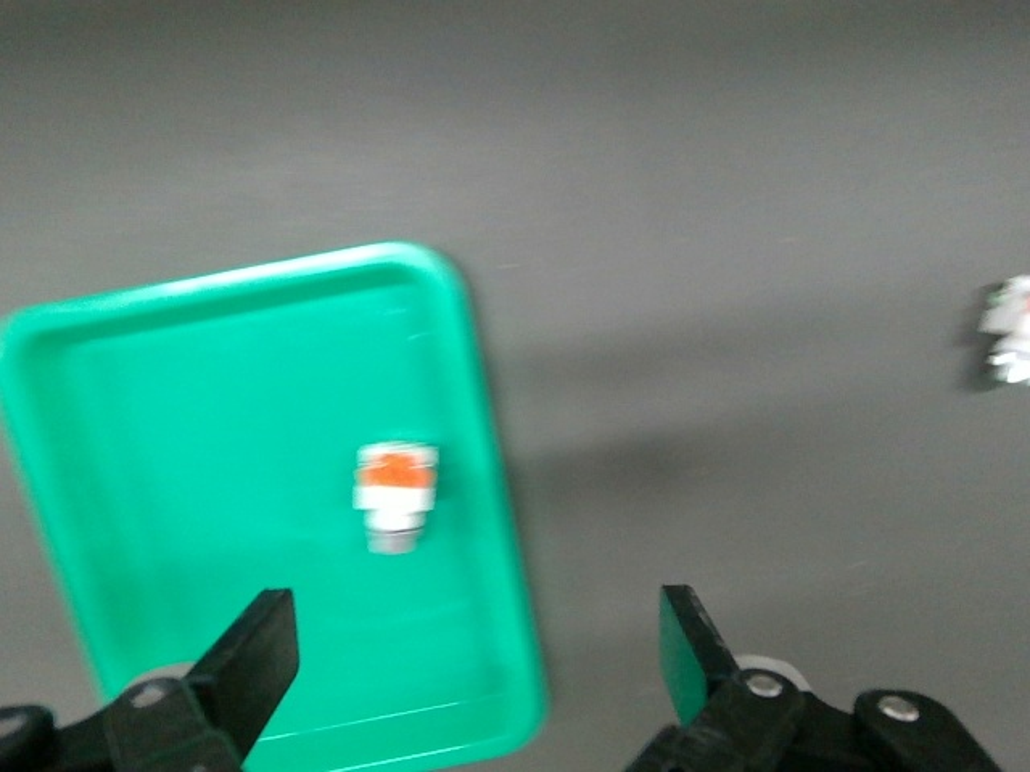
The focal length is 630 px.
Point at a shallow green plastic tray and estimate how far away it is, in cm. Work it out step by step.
Position in the image: (190, 417)
Opposite edges: (57, 572), (502, 486)
Size in pixels = √((502 - 57)² + (572 - 486)²) = 453 px
True size ≈ 26.7 cm
Depth = focal length × true size / size in pixels = 630 × 26.7 / 453 = 37.1 cm
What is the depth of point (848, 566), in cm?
42.0
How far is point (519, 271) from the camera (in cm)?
37.1
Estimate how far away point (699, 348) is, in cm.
38.6
